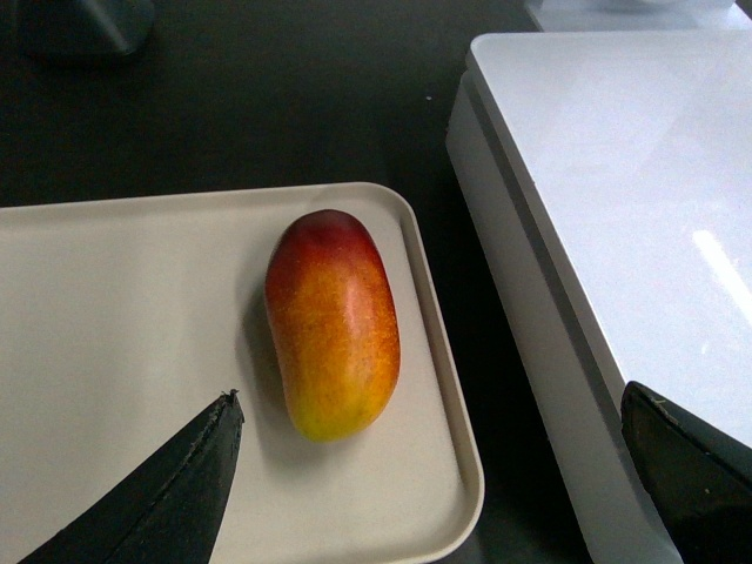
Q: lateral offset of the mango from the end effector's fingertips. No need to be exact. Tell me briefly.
I'd say 0.03 metres left.

